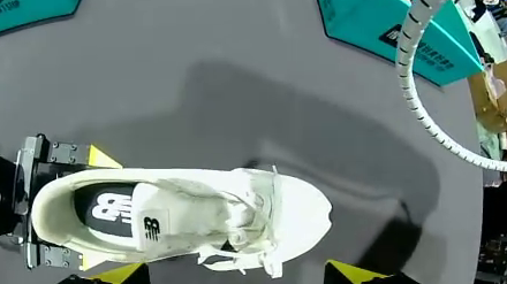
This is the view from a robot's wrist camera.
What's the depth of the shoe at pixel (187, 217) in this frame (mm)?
190 millimetres.
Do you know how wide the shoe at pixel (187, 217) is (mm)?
69 millimetres.
